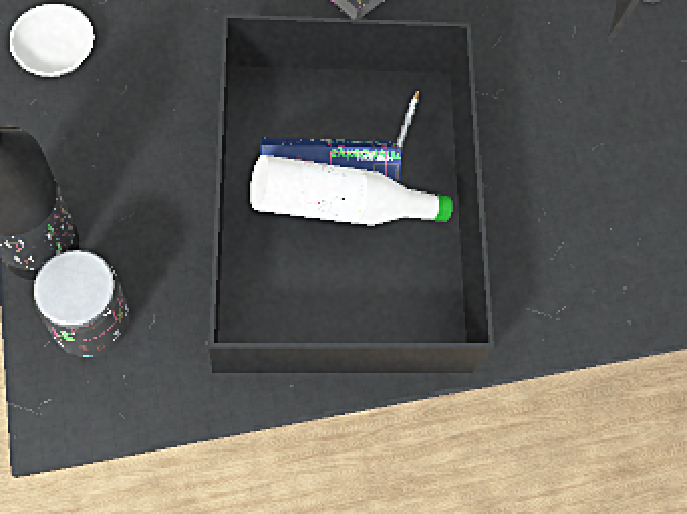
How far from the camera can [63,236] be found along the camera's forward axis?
1183mm

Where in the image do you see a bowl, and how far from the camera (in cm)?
(51, 39), 134.1 cm

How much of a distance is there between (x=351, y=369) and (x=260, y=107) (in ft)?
1.16

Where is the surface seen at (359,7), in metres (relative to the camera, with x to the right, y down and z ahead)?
(0.021, -0.325, 1.357)

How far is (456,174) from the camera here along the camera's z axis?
4.358 ft

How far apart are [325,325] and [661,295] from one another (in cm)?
41.7

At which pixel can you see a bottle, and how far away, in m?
(339, 194), 1.160 m

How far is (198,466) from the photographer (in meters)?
1.94

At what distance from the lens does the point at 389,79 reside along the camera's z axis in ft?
4.47

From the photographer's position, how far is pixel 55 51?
1.34 metres

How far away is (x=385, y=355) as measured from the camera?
1.17 meters

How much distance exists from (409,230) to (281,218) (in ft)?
0.52

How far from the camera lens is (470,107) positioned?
1.24 meters

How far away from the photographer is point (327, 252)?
128.2 centimetres

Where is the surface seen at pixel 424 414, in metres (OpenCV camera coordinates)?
(0.150, 0.288, 1.998)

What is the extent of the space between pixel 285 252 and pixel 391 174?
16.3cm
